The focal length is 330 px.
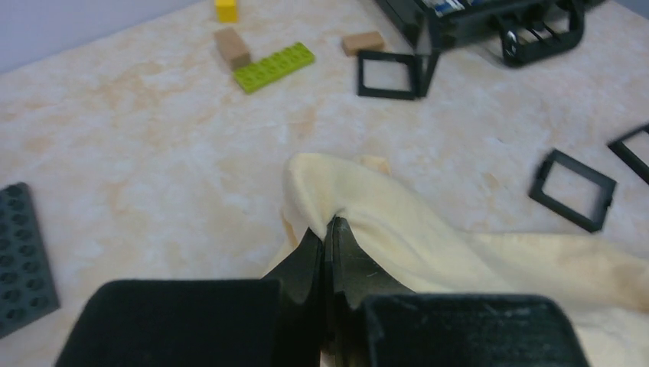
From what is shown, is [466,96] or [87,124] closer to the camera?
[87,124]

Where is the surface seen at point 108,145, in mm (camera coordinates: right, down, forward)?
(-225, -39, 333)

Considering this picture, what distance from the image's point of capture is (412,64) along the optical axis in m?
0.404

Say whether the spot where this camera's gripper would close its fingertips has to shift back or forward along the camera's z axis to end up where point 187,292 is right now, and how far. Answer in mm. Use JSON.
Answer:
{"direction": "back", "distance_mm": 115}

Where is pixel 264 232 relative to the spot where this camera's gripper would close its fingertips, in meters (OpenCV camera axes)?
(-0.060, 0.025, 0.152)

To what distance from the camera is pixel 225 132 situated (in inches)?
13.75

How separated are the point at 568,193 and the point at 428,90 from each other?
0.182m

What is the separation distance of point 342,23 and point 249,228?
12.18 inches

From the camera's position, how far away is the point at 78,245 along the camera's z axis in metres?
0.284

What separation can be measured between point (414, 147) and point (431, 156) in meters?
0.020

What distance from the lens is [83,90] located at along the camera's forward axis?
1.193 ft

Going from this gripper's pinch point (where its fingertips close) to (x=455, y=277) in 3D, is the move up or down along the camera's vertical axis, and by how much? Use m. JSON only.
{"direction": "down", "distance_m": 0.057}

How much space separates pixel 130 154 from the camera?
0.329m

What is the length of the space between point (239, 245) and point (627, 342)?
0.311m

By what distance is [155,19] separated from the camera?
42.6cm

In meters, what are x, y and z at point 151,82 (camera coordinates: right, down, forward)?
(-0.204, -0.116, 0.375)

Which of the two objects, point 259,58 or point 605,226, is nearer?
point 605,226

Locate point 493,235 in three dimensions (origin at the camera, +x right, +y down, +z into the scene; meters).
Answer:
(0.152, 0.048, 0.306)

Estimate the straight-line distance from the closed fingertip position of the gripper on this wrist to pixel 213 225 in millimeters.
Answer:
185

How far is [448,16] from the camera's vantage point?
38.0 centimetres

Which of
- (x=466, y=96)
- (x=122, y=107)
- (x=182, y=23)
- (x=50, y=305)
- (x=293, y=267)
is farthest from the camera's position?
(x=182, y=23)

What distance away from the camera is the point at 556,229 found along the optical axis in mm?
320

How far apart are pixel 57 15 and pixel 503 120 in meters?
0.517

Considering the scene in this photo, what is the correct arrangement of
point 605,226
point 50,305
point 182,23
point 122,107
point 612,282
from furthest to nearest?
point 182,23 > point 122,107 > point 605,226 > point 612,282 > point 50,305

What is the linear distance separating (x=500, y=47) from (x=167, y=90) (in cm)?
42.7

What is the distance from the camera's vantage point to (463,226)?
0.314 metres

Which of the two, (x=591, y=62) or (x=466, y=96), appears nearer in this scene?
(x=466, y=96)
